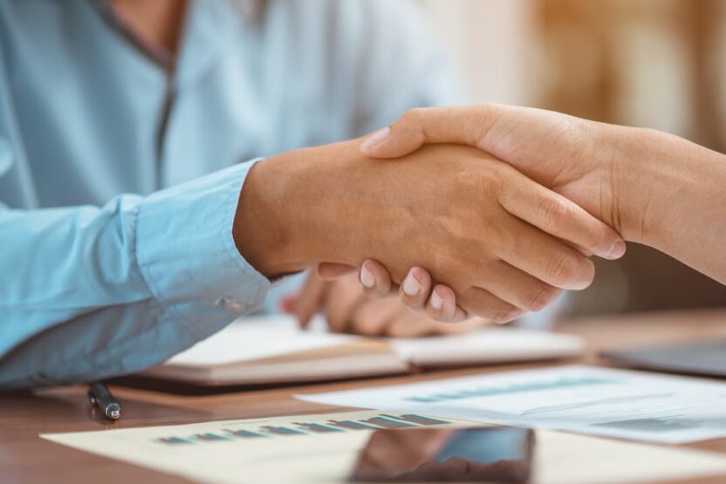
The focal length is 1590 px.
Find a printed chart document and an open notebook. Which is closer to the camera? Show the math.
Printed chart document: at (341, 439), depth ≈ 73.1 cm
Open notebook: at (345, 353), depth ≈ 98.2 cm
Comparison: 73.1 < 98.2
Closer to the camera: printed chart document
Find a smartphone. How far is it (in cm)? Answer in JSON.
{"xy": [447, 456], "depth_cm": 68.3}
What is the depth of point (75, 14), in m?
1.257
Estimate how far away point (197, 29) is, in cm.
131.1
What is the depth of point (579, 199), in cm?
92.9
